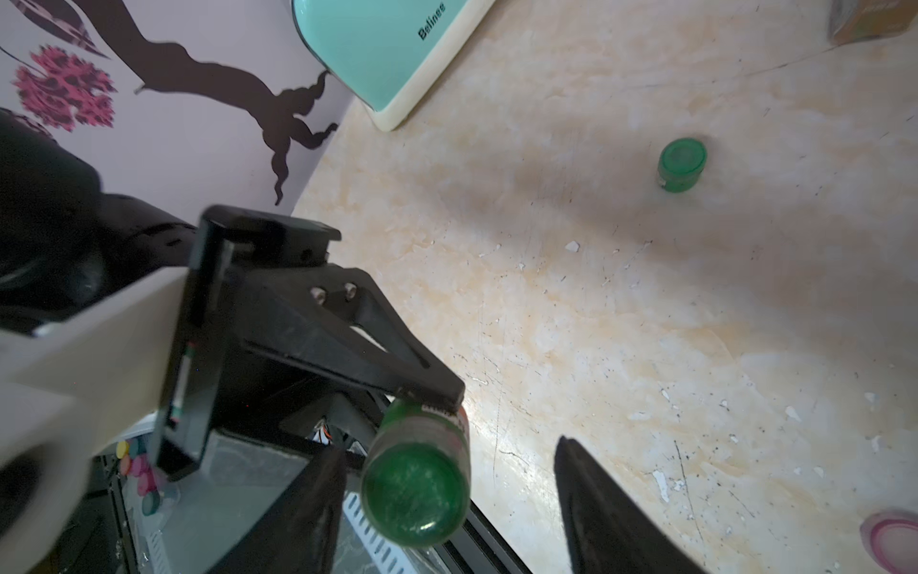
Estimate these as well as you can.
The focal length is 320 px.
Prompt: Which would a tape measure from the camera show a bigger reading for, the green jar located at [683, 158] or the lid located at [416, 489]?
Response: the green jar

Prompt: Which way, left or right in the camera view, would the green jar need to slide to close the horizontal gap with the lid?
Response: left

Prompt: To bring the green jar into the middle of the view after focusing on the lid, should I tell the operator to pan left or right?
Response: right

Prompt: If this image were a map with north pointing up, which of the lid or the green jar would lie further north?
Response: the green jar

Prompt: With one ping from a sonar on the camera, would it pick up the echo off the lid before the one off the green jar?
Response: yes

